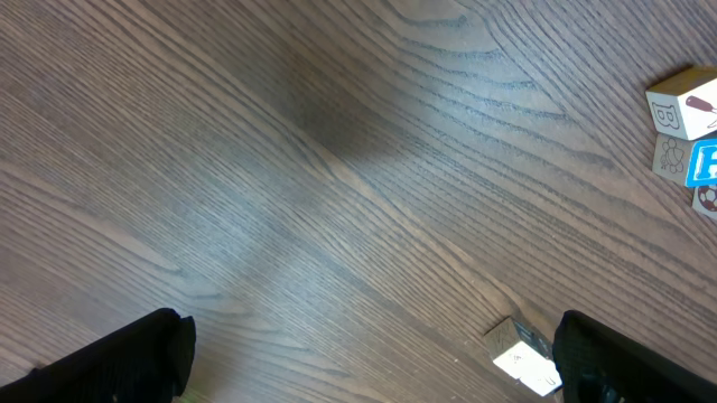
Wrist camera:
[INFO] the small cube at x=683, y=96 left/right of gripper: right
[INFO] the small cube at x=683, y=96 along-axis offset from the gripper tips: 0.141m
